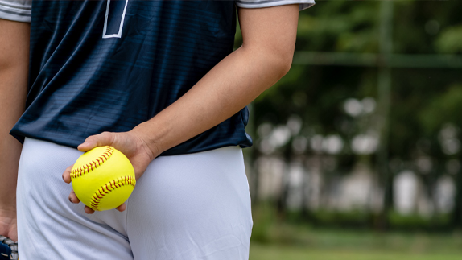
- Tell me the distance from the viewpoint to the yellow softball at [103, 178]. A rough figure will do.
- 1.2 meters.
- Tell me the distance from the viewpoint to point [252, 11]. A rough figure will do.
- 1.3 meters.
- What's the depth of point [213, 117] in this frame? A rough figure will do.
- 1.2 meters.
